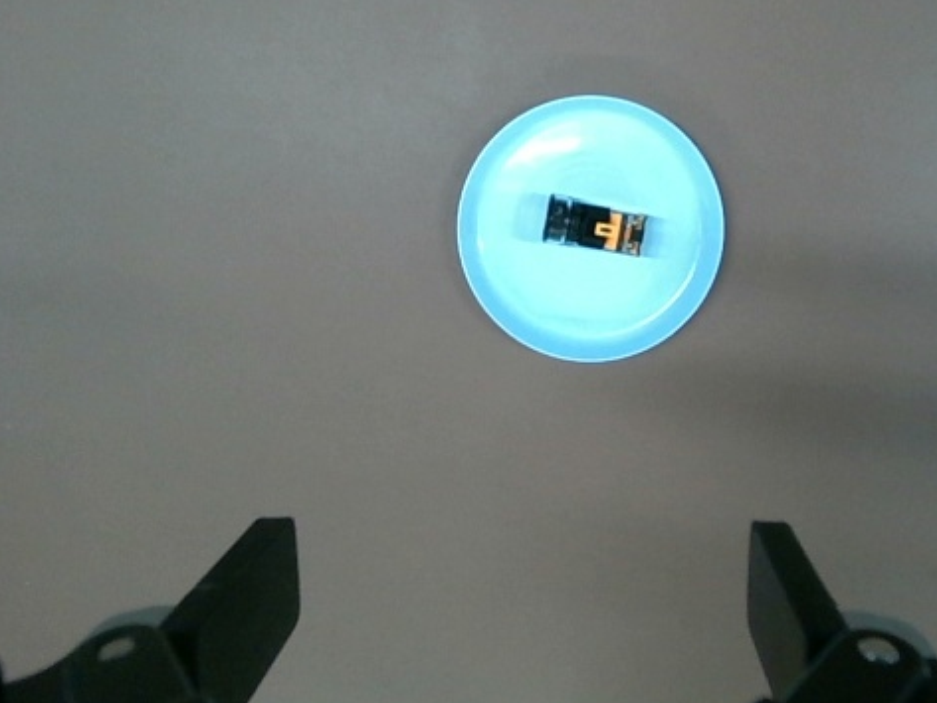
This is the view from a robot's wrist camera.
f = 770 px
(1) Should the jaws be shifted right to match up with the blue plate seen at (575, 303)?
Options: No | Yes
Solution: Yes
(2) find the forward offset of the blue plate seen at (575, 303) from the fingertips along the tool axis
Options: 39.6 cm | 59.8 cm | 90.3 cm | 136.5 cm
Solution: 39.6 cm
